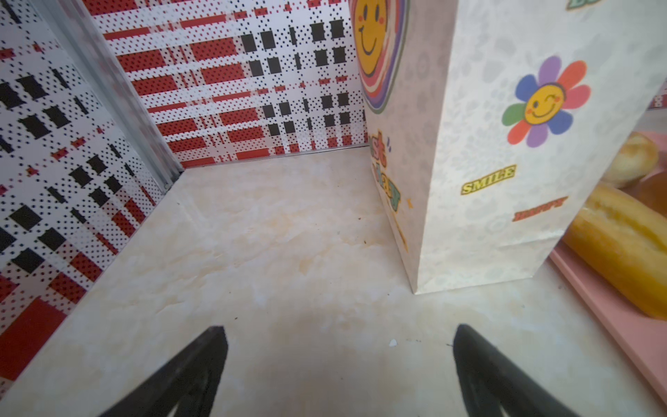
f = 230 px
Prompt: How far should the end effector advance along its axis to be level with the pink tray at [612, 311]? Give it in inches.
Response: 2.4 in.

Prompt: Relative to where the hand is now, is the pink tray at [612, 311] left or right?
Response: Right.

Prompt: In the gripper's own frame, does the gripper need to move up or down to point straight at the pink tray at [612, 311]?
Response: Down.

